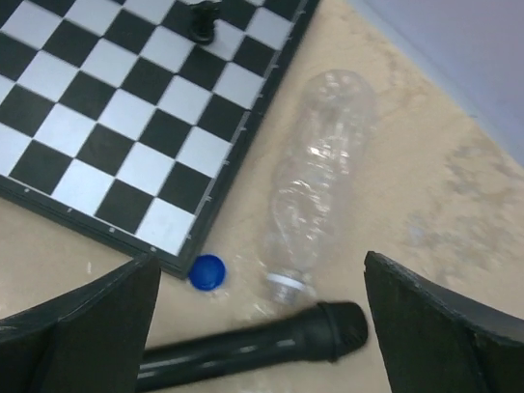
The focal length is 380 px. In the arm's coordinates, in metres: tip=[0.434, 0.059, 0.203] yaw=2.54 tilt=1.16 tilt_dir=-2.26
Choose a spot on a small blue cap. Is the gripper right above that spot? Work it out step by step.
Small blue cap: at (207, 273)
Where the gripper would land: (219, 293)
Offset right in the picture ≈ -0.011 m
Offset up in the picture ≈ 0.014 m
Picture right, in the arm's axes = (cos(yaw), sin(yaw)) = (cos(2.54), sin(2.54)) = (-0.824, 0.566)
Picture up, in the arm's axes = (-sin(yaw), cos(yaw)) = (-0.566, -0.824)
Move = offset right · picture right + offset up · picture up = -0.011 · (-0.824, 0.566) + 0.014 · (-0.566, -0.824) = (0.001, -0.018) m
Target = tip + move = (0.434, 0.059) + (0.001, -0.018) = (0.435, 0.041) m
Length of the move = √(0.001² + (-0.018)²) = 0.018 m
Lined up (within 0.02 m)? 0.018 < 0.02, so yes
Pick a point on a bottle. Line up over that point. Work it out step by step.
Bottle: at (315, 172)
Where the gripper would land: (219, 293)
Offset right in the picture ≈ 0.086 m
Offset up in the picture ≈ 0.114 m
Picture right, in the arm's axes = (cos(yaw), sin(yaw)) = (cos(2.54), sin(2.54)) = (-0.824, 0.566)
Picture up, in the arm's axes = (-sin(yaw), cos(yaw)) = (-0.566, -0.824)
Move = offset right · picture right + offset up · picture up = 0.086 · (-0.824, 0.566) + 0.114 · (-0.566, -0.824) = (-0.135, -0.045) m
Target = tip + move = (0.434, 0.059) + (-0.135, -0.045) = (0.299, 0.014) m
Length of the move = √((-0.135)² + (-0.045)²) = 0.142 m
Lined up to begin with (within 0.02 m)? 0.142 ≥ 0.02, so no
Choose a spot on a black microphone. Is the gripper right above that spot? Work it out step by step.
Black microphone: at (329, 330)
Where the gripper would land: (219, 293)
Offset right in the picture ≈ 0.080 m
Offset up in the picture ≈ -0.030 m
Picture right, in the arm's axes = (cos(yaw), sin(yaw)) = (cos(2.54), sin(2.54)) = (-0.824, 0.566)
Picture up, in the arm's axes = (-sin(yaw), cos(yaw)) = (-0.566, -0.824)
Move = offset right · picture right + offset up · picture up = 0.080 · (-0.824, 0.566) + (-0.030) · (-0.566, -0.824) = (-0.049, 0.070) m
Target = tip + move = (0.434, 0.059) + (-0.049, 0.070) = (0.385, 0.129) m
Length of the move = √((-0.049)² + 0.070²) = 0.085 m
Lined up (within 0.02 m)? 0.085 ≥ 0.02, so no
